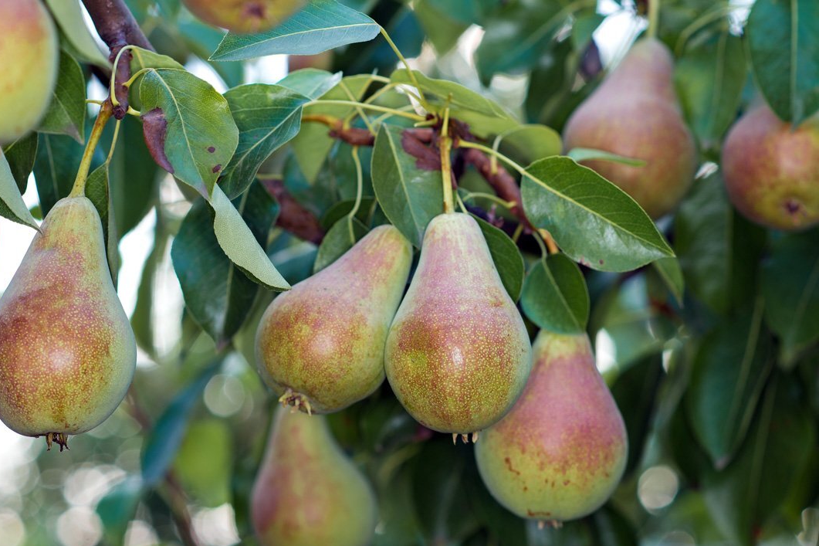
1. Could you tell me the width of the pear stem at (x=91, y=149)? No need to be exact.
4mm
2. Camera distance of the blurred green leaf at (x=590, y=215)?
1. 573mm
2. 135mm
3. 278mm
1
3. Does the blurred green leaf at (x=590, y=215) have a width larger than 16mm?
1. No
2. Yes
2
